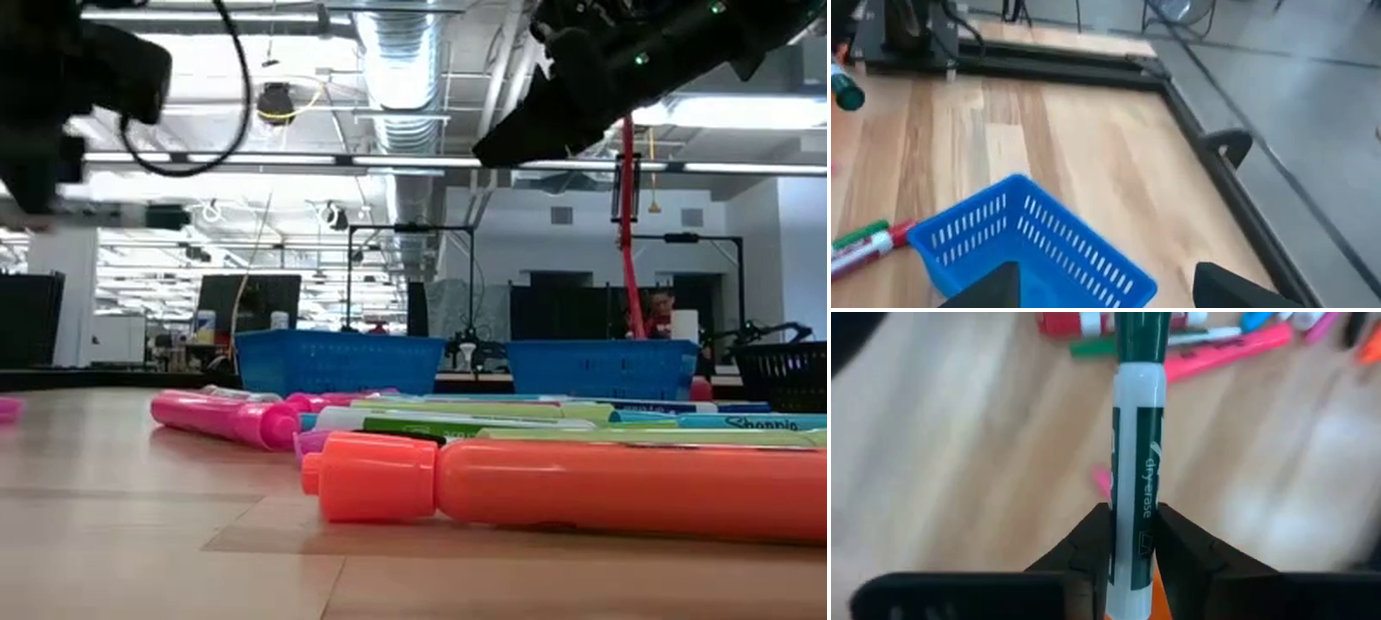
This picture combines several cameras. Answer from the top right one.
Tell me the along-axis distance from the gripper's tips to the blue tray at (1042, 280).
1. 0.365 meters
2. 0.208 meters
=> 2.
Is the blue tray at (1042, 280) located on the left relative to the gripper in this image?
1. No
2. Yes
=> 2.
